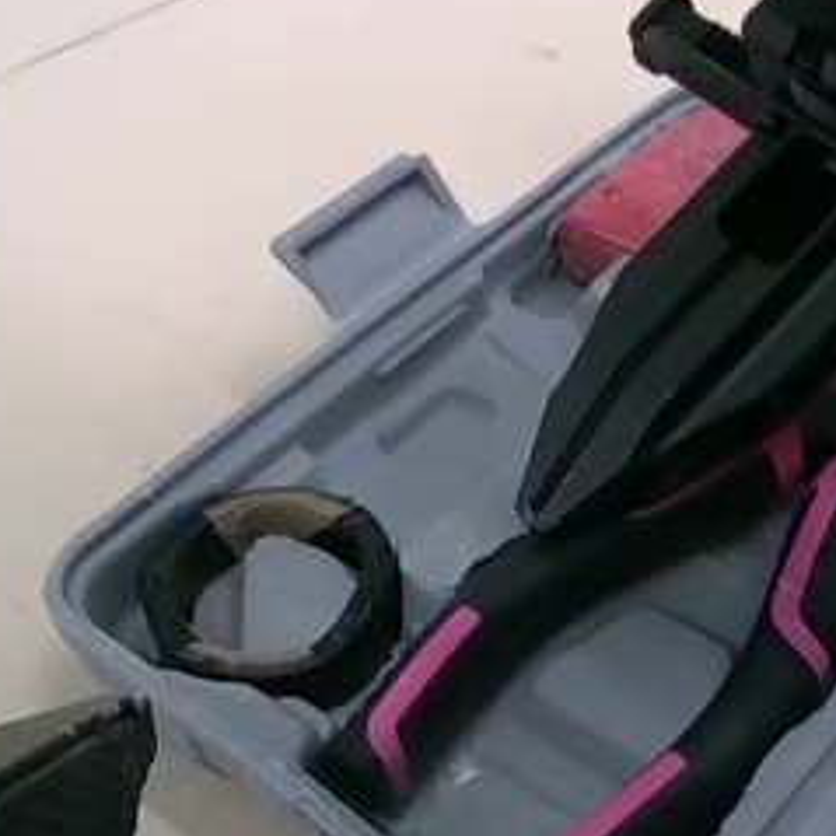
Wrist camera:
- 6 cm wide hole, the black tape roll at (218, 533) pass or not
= Yep.
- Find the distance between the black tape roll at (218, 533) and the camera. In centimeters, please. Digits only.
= 23.6
